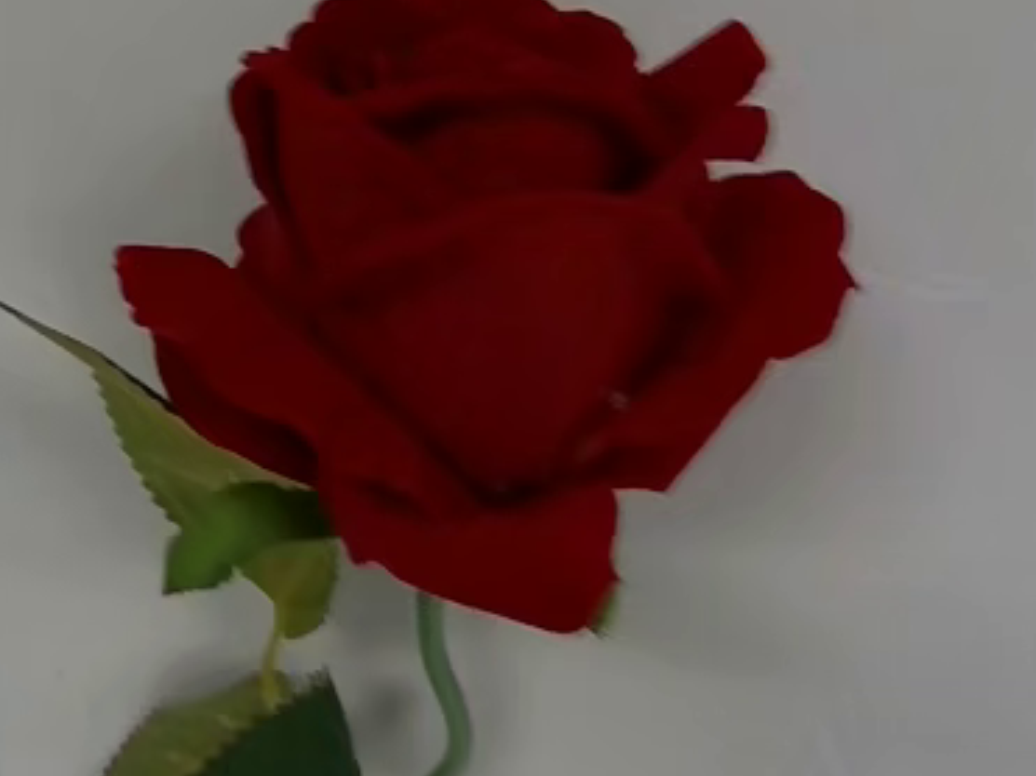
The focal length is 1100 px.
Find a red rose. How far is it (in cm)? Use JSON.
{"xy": [473, 269], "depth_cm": 11.4}
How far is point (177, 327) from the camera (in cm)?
12.2
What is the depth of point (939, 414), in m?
0.186
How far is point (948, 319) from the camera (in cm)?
18.1
